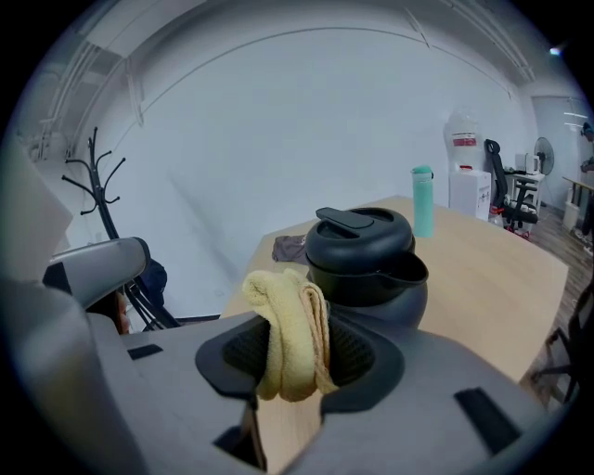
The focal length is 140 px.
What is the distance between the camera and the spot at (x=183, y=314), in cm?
About 144cm.
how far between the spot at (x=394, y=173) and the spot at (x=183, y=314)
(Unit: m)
About 2.74m.
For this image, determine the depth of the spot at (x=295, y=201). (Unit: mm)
About 932mm.
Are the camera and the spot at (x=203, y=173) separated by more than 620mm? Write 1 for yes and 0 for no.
1
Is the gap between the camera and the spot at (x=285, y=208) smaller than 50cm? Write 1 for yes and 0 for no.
0
